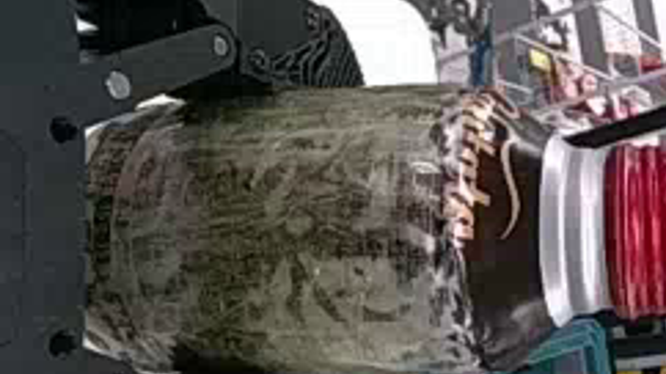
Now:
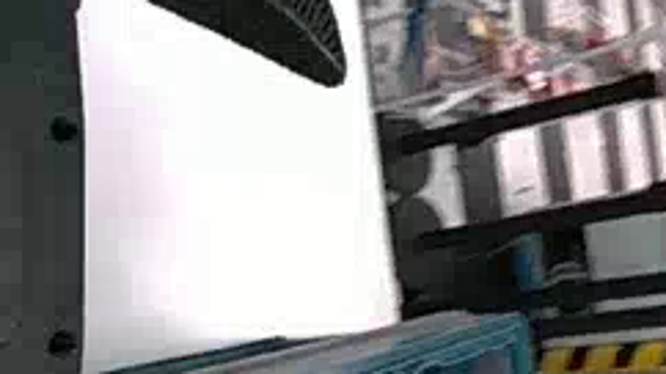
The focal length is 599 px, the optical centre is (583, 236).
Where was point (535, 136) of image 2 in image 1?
[596, 160]
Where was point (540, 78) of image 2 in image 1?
[601, 103]
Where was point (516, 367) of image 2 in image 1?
[593, 370]
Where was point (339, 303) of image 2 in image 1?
hidden
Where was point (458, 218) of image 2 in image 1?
hidden
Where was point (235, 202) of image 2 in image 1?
hidden
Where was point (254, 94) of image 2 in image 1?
hidden
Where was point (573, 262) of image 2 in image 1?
hidden
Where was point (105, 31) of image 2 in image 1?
hidden
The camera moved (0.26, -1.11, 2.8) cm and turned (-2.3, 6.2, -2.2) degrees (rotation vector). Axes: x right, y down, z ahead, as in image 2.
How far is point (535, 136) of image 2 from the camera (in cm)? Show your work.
Match in image 1: (596, 160)
Lens distortion: small
Corrected for the turn = (596, 160) rotated by (2.3, -6.2, 2.2) degrees = (534, 134)
Shift in y = 134 - 136 = -2 px, too small to triangulate
Estimated depth ≈ 284.7 cm
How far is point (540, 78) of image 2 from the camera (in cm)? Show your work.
Match in image 1: (601, 103)
Lens distortion: small
Corrected for the turn = (601, 103) rotated by (2.3, -6.2, 2.2) degrees = (542, 77)
Shift in x = 542 - 540 = 2 px, too small to triangulate
Estimated depth ≈ 190.4 cm
